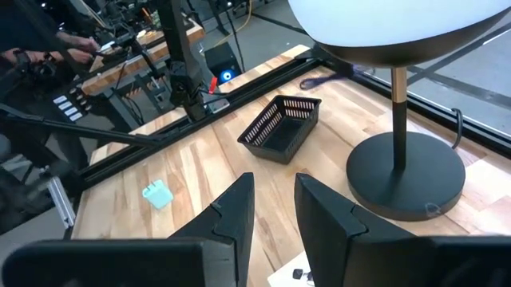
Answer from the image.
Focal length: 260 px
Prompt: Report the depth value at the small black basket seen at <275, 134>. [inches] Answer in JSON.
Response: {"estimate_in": 22.3}

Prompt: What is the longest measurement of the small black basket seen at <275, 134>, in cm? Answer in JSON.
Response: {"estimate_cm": 16.1}

